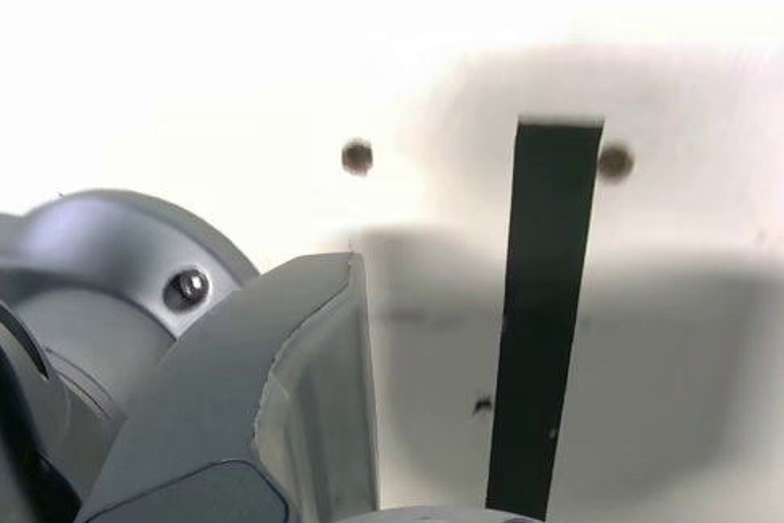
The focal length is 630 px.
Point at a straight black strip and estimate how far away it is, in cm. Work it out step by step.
Pixel: (557, 155)
Endpoints: (504, 314), (575, 323)
Apparent size = √((575 − 504)² + (323 − 314)²) = 72 px
Real size ≈ 1.9 cm
Distance = focal length × real size / apparent size = 630 × 1.9 / 72 = 16.6 cm
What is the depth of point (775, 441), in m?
0.18
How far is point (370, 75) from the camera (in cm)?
15.6
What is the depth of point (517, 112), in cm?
15.3
